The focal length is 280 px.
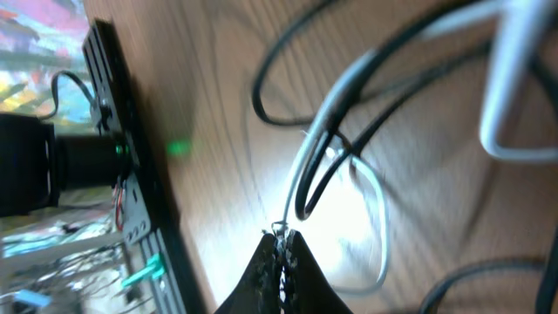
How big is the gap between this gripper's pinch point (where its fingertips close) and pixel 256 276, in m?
0.027

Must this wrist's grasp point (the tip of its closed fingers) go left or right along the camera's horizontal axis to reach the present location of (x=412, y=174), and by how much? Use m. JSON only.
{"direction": "right", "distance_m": 0.080}

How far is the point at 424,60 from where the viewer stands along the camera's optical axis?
159 mm

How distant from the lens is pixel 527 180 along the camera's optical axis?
13.4 cm

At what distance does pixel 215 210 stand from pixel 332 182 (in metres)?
0.131

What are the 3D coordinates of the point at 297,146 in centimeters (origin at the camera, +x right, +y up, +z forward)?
(1.6, 0.7, 21.4)

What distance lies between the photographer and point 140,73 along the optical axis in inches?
13.90

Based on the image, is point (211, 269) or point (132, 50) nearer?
point (211, 269)

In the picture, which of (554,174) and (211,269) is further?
(211,269)

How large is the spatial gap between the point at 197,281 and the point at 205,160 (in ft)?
0.429

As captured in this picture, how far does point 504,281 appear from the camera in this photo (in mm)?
141

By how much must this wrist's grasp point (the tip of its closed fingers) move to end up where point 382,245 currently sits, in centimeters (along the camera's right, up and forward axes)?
(6.7, -2.2, 8.3)

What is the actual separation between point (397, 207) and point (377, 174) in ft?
0.074

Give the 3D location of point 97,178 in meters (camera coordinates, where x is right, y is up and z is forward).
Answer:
(-0.192, -0.024, 0.301)

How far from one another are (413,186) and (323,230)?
0.232 feet

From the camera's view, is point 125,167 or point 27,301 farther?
point 27,301

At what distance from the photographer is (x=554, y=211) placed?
129 mm

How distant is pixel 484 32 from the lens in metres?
0.142

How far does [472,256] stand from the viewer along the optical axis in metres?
0.149

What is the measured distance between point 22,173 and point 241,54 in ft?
0.713

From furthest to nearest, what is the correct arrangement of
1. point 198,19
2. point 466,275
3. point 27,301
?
point 27,301
point 198,19
point 466,275

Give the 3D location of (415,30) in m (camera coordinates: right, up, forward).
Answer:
(0.080, 0.072, 0.161)

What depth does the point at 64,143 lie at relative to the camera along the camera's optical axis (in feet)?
0.917

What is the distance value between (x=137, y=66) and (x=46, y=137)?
140mm

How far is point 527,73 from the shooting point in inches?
5.22

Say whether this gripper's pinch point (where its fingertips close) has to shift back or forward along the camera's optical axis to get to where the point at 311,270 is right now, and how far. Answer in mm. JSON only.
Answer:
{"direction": "back", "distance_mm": 25}

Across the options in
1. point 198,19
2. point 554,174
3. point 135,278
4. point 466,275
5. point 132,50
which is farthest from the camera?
point 132,50
